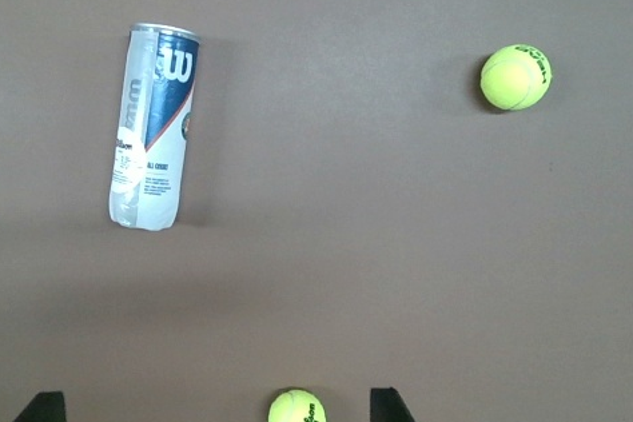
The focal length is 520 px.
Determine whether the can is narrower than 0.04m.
no
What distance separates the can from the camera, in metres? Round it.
0.53
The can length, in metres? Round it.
0.21
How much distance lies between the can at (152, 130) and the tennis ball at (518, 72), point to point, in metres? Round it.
0.37
